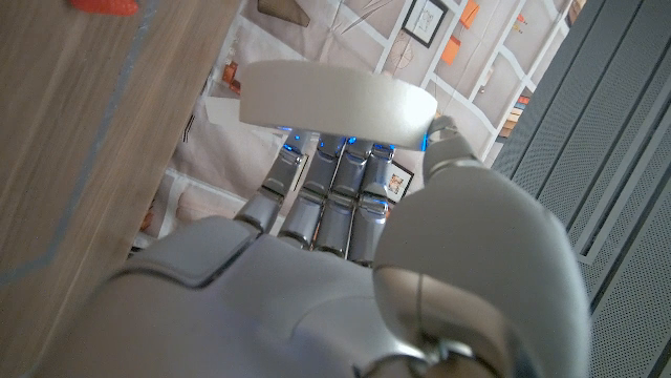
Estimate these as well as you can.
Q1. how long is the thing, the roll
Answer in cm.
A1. 8.9 centimetres

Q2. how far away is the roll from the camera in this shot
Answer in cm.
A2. 9.2 centimetres

